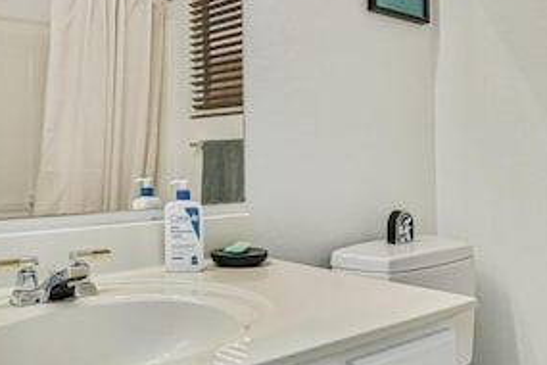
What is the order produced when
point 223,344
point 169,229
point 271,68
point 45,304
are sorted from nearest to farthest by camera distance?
1. point 223,344
2. point 45,304
3. point 169,229
4. point 271,68

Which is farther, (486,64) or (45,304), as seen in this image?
(486,64)

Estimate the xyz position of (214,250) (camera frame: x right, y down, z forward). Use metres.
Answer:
(-0.13, 0.14, 1.21)

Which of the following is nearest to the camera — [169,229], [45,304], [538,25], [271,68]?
[45,304]

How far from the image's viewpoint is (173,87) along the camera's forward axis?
3.97 feet

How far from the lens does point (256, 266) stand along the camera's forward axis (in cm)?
119

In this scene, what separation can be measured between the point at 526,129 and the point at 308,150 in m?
0.68

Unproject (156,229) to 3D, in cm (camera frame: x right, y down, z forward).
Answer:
(-24, 9, 113)

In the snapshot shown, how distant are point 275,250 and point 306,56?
19.9 inches

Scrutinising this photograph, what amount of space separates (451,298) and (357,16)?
3.07 ft

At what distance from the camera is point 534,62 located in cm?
175

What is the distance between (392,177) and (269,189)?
1.73 ft

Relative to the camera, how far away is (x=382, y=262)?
1435 mm

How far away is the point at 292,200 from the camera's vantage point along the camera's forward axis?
1.47 m

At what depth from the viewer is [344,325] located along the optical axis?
0.80 meters

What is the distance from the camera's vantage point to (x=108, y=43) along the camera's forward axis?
3.55 ft

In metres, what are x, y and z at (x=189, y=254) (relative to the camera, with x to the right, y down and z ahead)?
(-0.17, 0.14, 1.12)

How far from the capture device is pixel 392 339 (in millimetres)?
862

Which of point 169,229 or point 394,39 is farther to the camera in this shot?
point 394,39

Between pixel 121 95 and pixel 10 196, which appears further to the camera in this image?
pixel 121 95

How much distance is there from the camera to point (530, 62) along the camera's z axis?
5.75 ft

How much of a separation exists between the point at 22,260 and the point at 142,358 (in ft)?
0.85

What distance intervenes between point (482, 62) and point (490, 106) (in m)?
0.14
